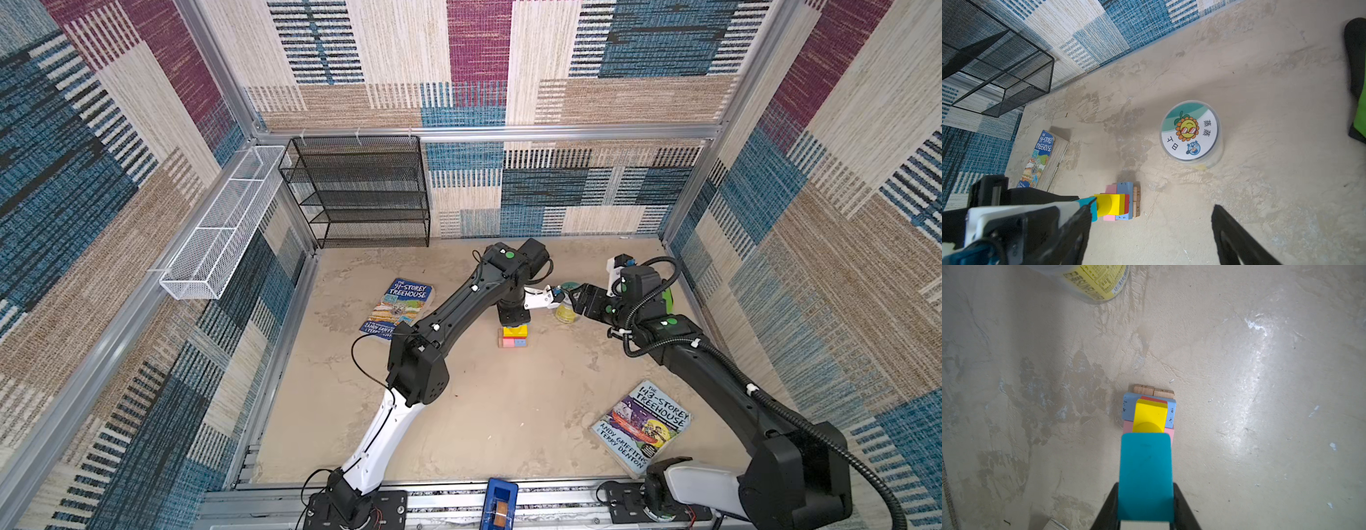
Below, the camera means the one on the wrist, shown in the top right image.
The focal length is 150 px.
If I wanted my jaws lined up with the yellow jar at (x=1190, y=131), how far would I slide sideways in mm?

right 54

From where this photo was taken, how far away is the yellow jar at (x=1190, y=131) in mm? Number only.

197

